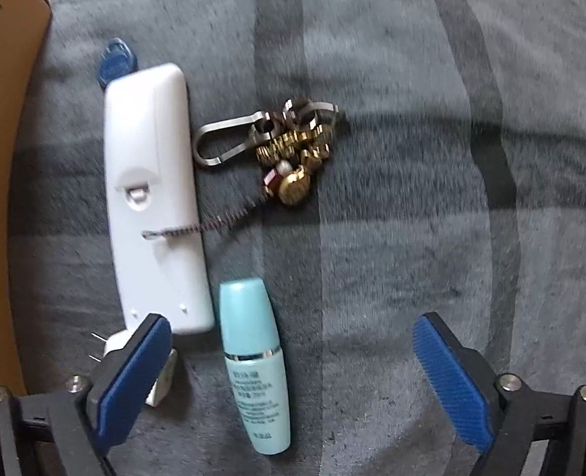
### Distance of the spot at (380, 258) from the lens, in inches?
Around 5.8 inches

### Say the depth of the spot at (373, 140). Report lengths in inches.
Around 5.8 inches

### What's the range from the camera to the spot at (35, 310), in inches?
Around 5.5 inches

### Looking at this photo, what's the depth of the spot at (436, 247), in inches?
Around 5.8 inches

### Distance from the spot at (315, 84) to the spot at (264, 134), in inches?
Around 1.5 inches

